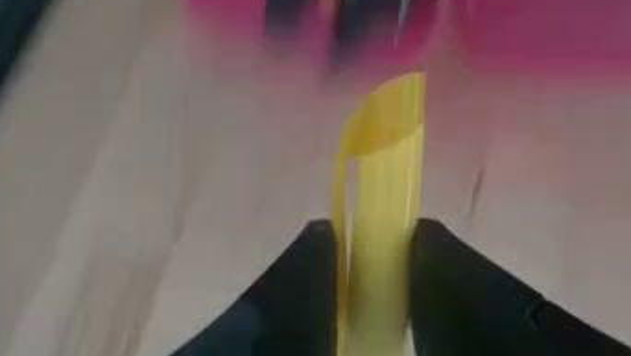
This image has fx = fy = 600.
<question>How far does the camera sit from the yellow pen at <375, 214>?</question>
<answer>10.0 cm</answer>
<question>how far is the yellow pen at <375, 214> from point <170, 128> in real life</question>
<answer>19.4 cm</answer>
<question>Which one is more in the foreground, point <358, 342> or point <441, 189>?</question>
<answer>Point <358, 342></answer>
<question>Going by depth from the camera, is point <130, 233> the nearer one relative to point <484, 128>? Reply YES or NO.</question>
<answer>YES</answer>
